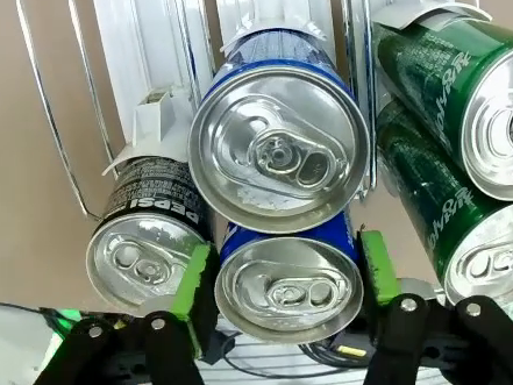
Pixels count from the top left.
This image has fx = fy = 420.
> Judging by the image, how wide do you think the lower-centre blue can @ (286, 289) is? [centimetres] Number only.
4.6
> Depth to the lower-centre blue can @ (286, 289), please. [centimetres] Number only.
12.7
